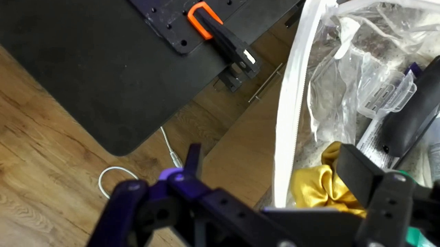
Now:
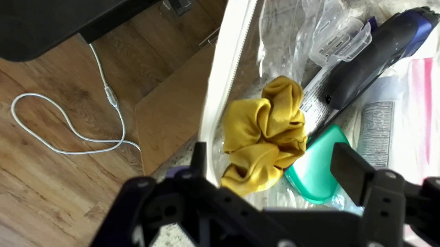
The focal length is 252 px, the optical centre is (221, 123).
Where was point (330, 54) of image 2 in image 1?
[378, 105]
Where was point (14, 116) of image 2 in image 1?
[101, 188]
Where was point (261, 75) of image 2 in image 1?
[316, 141]
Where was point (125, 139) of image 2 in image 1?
hidden
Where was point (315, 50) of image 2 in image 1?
[362, 104]
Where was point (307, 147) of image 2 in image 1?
hidden
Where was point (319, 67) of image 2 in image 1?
[370, 118]
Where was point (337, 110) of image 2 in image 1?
[398, 158]
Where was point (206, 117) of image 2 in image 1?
[276, 186]
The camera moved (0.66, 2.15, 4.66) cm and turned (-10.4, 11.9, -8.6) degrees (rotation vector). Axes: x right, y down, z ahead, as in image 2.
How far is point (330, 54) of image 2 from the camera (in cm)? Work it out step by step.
Same point in image 1: (378, 105)
Lens distortion: small
With the camera's turn undone = (378, 105) rotated by (10.4, -11.9, 8.6) degrees = (319, 81)
Shift in y = 81 − 54 = 27 px
Pixels from centre = 81 − 123 = -42 px
Depth = (focal length × move down − pixels from centre × move ahead) ÷ shift = (252 × 2.15 − (-42) × 4.66) ÷ 27 = (541.8 − (-195.72)) ÷ 27 = 737.52 ÷ 27 = 27.3 cm
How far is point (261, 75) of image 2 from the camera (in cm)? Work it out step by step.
Same point in image 1: (316, 141)
Lens distortion: small
With the camera's turn undone = (316, 141) rotated by (10.4, -11.9, 8.6) degrees = (260, 105)
Shift in y = 105 − 75 = 30 px
Pixels from centre = 105 − 123 = -18 px
Depth = (focal length × move down − pixels from centre × move ahead) ÷ shift = (252 × 2.15 − (-18) × 4.66) ÷ 30 = (541.8 − (-83.88)) ÷ 30 = 625.68 ÷ 30 = 20.9 cm
